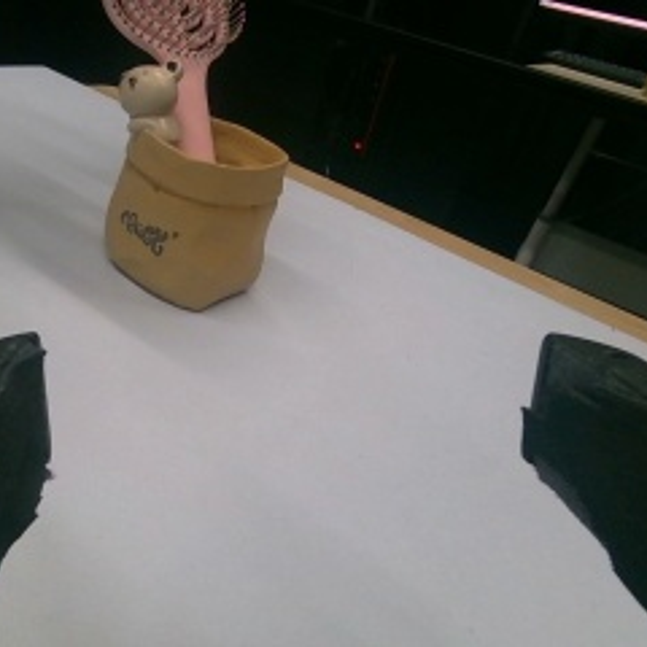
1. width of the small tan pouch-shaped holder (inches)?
3.0 inches
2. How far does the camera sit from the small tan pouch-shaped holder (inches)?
It's 10.5 inches away.
